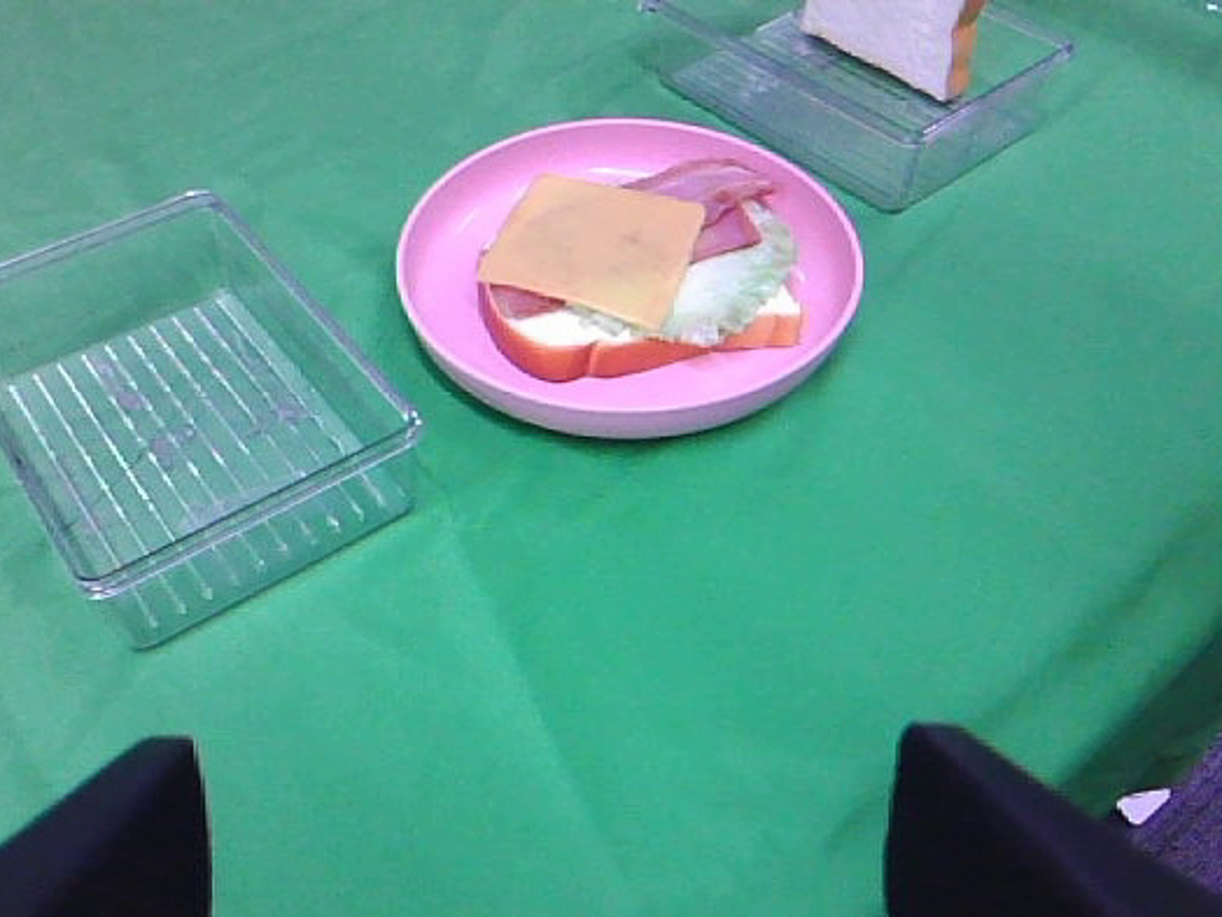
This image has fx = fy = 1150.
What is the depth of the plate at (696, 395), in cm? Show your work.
Real span ≈ 20.7 cm
Edge pixels: (397, 278), (861, 278)
Span in the image = 861 − 397 = 464 px
Distance = focal length × real span ÷ span in the image = 1150 × 20.7 ÷ 464 = 51.3 cm
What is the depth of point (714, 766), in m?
0.391
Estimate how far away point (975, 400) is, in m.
0.502
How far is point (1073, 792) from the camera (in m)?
0.414
